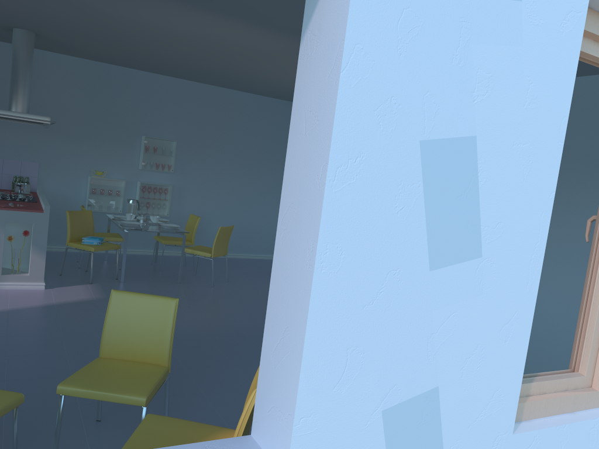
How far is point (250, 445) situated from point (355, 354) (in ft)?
1.18

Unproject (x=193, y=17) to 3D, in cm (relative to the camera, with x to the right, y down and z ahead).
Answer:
(-82, -162, 405)

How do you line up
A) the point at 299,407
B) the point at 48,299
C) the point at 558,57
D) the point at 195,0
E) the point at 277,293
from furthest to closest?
the point at 48,299 → the point at 195,0 → the point at 558,57 → the point at 277,293 → the point at 299,407

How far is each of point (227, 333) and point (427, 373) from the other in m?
3.21

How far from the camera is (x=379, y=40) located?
3.65ft

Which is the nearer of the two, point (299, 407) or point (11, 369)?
point (299, 407)

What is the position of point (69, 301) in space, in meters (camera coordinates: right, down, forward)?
(-2.07, 0.69, 4.68)

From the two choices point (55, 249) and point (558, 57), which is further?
point (55, 249)

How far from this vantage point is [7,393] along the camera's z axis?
2067 millimetres

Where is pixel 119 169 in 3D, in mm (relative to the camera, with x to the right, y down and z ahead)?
(-2435, -746, 7000)

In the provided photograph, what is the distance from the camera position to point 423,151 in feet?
3.99

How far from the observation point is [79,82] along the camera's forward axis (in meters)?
6.62

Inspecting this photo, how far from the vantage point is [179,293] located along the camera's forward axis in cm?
546

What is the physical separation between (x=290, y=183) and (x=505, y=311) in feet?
2.33

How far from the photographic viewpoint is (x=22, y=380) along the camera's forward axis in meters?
3.02

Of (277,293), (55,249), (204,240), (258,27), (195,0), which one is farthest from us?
(204,240)

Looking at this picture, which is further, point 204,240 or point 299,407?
point 204,240

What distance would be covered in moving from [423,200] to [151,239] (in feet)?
21.5

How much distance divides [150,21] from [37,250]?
2.35 metres

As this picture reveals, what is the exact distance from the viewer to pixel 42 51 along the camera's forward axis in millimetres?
6376

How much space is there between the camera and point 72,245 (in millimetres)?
5467

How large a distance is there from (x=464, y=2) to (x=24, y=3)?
427cm

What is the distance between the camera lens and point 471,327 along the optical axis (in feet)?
4.53
